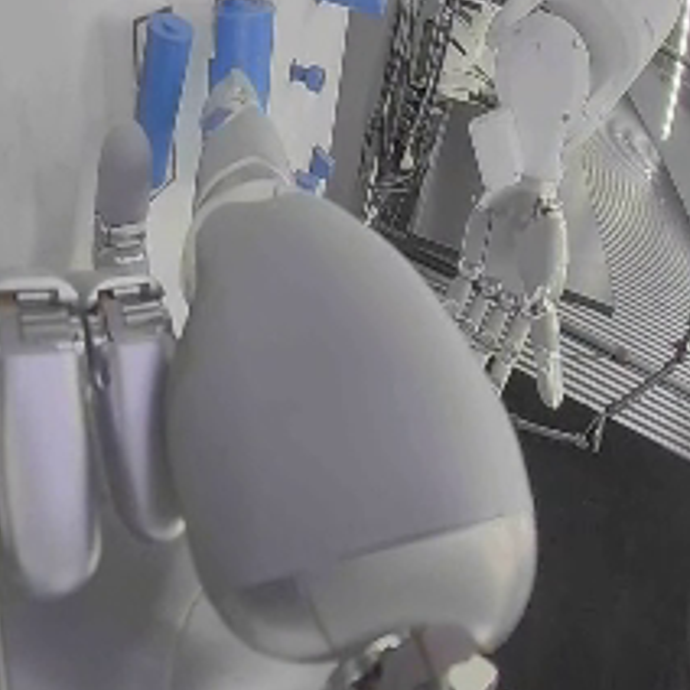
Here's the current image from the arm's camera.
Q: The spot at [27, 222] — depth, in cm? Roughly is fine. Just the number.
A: 10
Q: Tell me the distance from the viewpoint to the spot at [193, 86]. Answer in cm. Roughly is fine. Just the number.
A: 15
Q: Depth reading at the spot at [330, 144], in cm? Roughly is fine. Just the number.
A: 39
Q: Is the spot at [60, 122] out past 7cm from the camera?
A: yes
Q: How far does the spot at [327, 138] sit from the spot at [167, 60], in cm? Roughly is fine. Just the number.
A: 27
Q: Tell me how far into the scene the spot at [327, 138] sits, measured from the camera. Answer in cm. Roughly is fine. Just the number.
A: 37
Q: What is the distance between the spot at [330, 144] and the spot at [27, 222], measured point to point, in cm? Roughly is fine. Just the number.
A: 32
